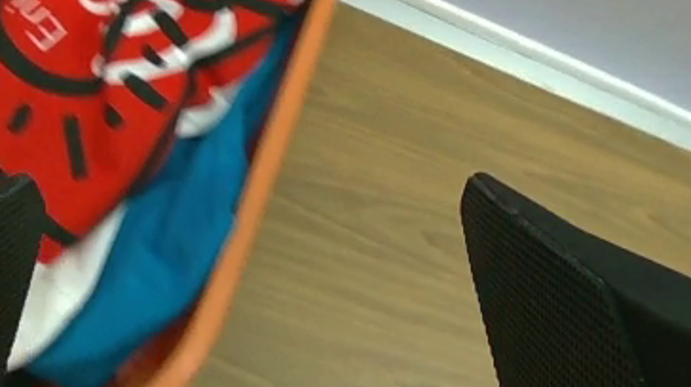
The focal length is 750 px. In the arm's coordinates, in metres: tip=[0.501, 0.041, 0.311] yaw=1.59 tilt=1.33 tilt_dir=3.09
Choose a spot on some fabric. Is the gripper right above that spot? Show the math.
Fabric: at (173, 230)
Going straight down, the gripper lands at: (159, 307)
Offset right in the picture ~ 0.004 m
Offset up in the picture ~ 0.029 m
Picture right, in the arm's axes = (cos(yaw), sin(yaw)) = (cos(1.59), sin(1.59)) = (-0.019, 1.000)
Picture up, in the arm's axes = (-sin(yaw), cos(yaw)) = (-1.000, -0.019)
Move = offset right * picture right + offset up * picture up = 0.004 * (-0.019, 1.000) + 0.029 * (-1.000, -0.019) = (-0.029, 0.003) m
Target = tip + move = (0.501, 0.041) + (-0.029, 0.003) = (0.472, 0.044) m
Length of the move = sqrt((-0.029)**2 + 0.003**2) = 0.029 m
Lined up (within 0.02 m)? 0.029 >= 0.02, so no
